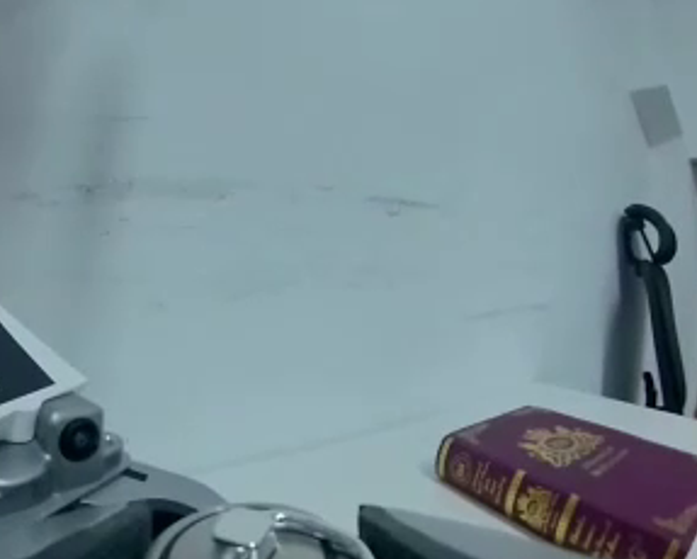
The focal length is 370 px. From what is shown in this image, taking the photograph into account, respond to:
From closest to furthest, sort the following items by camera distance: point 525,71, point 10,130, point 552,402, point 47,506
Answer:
point 47,506, point 10,130, point 552,402, point 525,71

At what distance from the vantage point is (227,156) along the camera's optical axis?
360 mm

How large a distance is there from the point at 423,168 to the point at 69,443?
1.700 ft

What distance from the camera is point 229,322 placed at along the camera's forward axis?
1.164 feet

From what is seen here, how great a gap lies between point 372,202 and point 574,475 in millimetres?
355

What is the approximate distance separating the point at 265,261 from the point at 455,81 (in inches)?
17.73

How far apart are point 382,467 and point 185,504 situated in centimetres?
28.0

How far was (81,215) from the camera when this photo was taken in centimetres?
27.5

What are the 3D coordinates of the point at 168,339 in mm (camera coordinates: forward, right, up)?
(318, -170, -55)

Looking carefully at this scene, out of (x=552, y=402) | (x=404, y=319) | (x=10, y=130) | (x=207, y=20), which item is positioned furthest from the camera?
(x=552, y=402)

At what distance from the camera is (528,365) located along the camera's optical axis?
690 millimetres

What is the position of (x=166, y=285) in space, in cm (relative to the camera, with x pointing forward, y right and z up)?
(31.9, -17.1, -0.3)

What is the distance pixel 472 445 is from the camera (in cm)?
32.4

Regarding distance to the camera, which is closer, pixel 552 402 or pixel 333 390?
pixel 333 390

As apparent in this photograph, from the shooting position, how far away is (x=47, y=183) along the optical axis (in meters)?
0.26

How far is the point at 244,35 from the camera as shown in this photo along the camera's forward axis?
1.237 feet

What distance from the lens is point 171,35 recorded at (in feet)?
1.08

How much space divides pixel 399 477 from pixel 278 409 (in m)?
0.15

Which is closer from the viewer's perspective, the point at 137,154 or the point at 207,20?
the point at 137,154

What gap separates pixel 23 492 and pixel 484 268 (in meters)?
0.62

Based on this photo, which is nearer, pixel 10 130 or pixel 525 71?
pixel 10 130

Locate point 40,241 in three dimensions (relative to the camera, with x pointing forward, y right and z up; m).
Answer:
(0.252, -0.267, 0.042)

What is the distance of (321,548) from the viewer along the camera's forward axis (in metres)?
0.07
